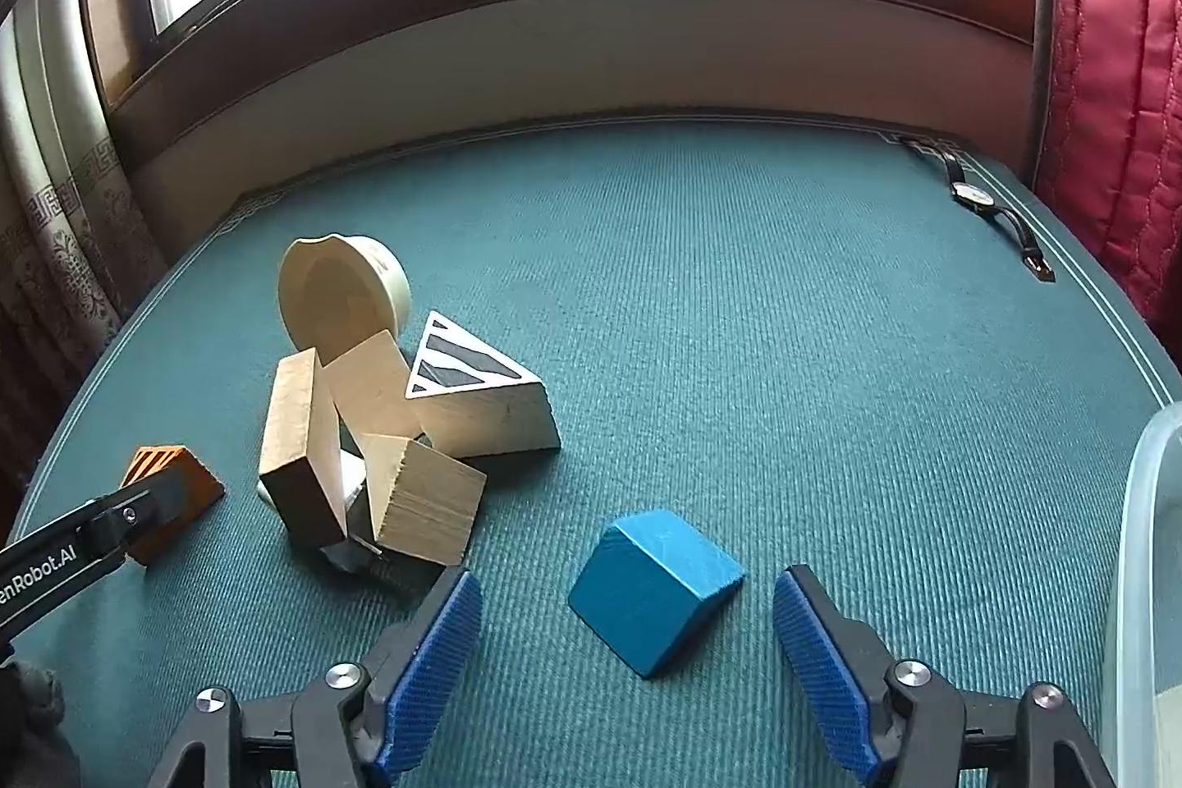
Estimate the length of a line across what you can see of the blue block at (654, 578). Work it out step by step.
Real size ≈ 3.7 cm
Endpoints: (600, 637), (698, 531)
Apparent size = sqrt((698 - 600)^2 + (637 - 531)^2) = 144 px
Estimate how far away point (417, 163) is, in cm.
35.1
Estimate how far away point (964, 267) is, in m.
0.207
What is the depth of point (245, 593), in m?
0.130
